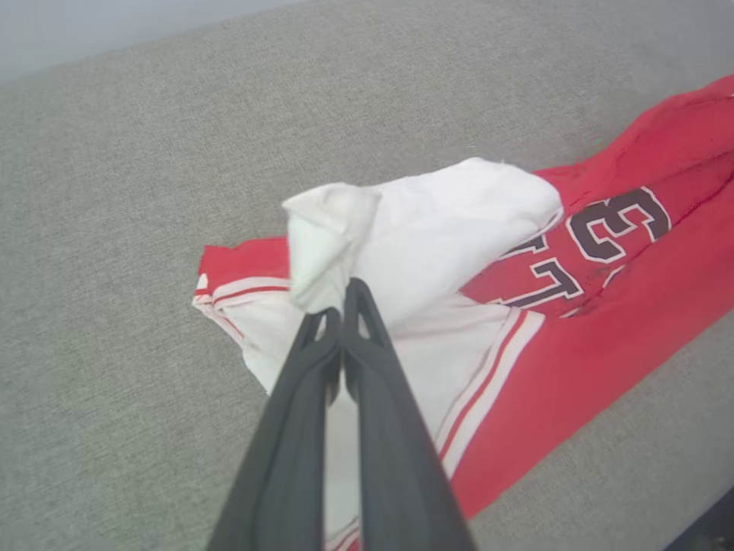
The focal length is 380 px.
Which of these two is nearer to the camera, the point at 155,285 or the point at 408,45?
the point at 155,285

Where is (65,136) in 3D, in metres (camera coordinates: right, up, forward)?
(-0.221, 0.102, 0.258)

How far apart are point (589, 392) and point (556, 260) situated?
0.083m

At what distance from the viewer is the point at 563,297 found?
234mm

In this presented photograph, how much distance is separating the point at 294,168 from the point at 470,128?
138 mm

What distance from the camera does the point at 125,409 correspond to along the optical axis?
0.189m

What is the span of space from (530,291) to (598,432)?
90 millimetres

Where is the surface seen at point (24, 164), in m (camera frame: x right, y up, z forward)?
(-0.241, 0.078, 0.246)

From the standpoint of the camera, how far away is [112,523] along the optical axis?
171 millimetres

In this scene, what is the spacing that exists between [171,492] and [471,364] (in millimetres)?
164

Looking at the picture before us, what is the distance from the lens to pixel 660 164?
254mm

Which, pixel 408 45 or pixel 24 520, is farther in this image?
pixel 408 45

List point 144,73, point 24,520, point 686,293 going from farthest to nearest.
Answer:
1. point 144,73
2. point 686,293
3. point 24,520

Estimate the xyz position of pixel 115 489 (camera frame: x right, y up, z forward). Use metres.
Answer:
(-0.122, -0.104, 0.176)

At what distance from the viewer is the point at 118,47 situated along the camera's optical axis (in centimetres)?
33.2

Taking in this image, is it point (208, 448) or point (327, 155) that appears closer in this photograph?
point (208, 448)

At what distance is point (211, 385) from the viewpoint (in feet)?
0.648

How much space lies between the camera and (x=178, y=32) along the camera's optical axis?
0.314 metres

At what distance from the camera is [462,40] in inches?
12.98

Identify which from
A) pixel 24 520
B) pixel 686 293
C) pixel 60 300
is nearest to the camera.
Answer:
pixel 24 520

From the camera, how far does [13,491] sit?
0.558 feet

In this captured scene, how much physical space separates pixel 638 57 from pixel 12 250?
534mm
